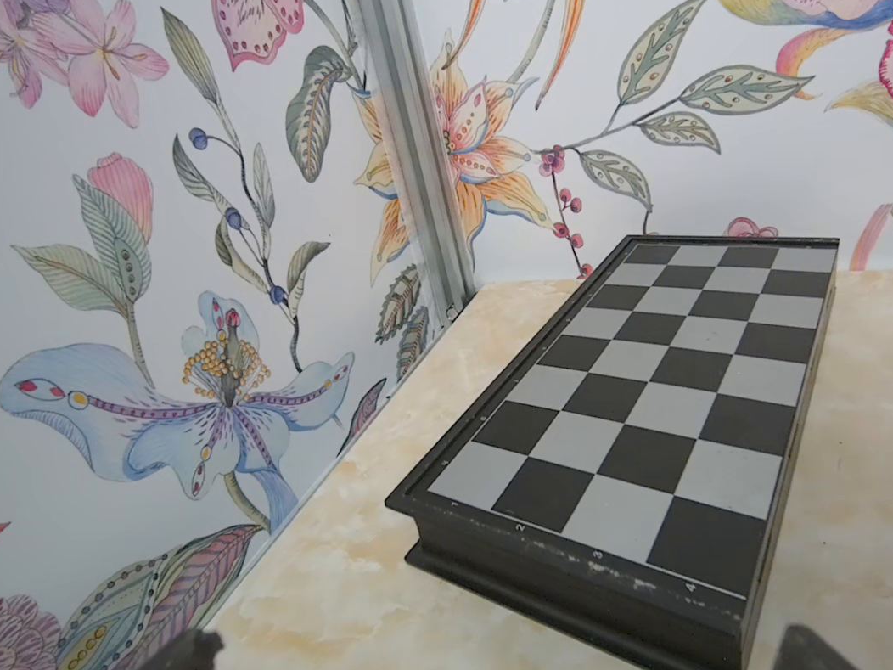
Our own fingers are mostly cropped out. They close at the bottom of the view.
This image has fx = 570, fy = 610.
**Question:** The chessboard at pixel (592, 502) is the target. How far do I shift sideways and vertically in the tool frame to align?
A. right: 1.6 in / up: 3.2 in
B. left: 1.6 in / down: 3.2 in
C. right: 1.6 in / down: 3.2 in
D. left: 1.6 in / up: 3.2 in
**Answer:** C.

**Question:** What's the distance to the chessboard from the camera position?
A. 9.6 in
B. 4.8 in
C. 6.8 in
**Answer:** A.

